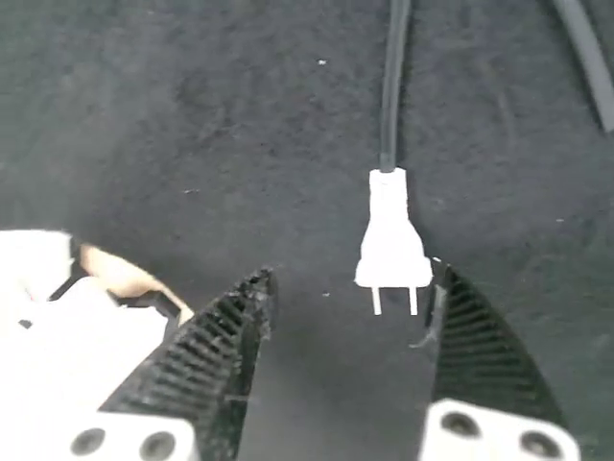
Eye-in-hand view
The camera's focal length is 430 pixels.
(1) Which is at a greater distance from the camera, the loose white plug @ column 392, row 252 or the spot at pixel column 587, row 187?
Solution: the loose white plug @ column 392, row 252
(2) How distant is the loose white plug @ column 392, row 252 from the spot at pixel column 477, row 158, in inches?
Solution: roughly 1.6 inches
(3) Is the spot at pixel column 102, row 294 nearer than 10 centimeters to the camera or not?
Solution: nope
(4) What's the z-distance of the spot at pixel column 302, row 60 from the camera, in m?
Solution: roughly 0.124 meters
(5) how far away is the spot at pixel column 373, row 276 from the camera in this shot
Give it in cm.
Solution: roughly 15.6 centimeters
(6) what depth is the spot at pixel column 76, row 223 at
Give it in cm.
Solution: roughly 17.3 centimeters
